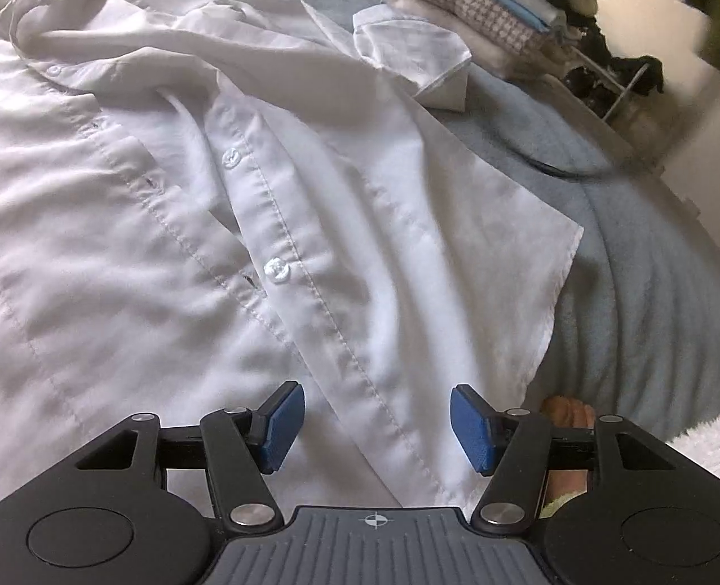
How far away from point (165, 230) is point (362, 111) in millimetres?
178

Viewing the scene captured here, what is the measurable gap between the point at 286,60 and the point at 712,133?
4.742 ft

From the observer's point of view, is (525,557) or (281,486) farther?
(281,486)

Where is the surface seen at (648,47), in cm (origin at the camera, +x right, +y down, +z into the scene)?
(96.3, -84.1, 100.7)

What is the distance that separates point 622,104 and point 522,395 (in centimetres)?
129.5

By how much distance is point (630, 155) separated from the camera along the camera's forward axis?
531 millimetres

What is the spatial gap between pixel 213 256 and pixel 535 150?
1.061 feet

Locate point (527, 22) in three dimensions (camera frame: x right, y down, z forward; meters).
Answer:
(0.206, -0.342, 0.425)

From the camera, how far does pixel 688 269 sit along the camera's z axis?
36.7cm

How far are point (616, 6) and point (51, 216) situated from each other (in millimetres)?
1650

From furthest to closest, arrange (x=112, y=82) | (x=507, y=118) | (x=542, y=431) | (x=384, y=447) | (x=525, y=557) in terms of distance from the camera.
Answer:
(x=507, y=118) → (x=112, y=82) → (x=384, y=447) → (x=542, y=431) → (x=525, y=557)

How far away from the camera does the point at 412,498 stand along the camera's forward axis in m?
0.16

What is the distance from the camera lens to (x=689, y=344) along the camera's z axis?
0.968 ft

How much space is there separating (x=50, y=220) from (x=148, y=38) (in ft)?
0.55

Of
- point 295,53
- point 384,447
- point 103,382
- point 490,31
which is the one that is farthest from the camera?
point 490,31

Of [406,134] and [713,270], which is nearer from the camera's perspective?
[406,134]

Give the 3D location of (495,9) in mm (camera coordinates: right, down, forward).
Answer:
(170, -368, 440)

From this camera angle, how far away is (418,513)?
6.4cm

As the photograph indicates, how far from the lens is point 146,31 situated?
0.24m

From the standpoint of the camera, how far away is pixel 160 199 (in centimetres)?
20.0

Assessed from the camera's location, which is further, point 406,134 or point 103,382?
point 406,134

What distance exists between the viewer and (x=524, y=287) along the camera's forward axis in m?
0.26

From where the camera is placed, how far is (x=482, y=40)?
48.6 centimetres
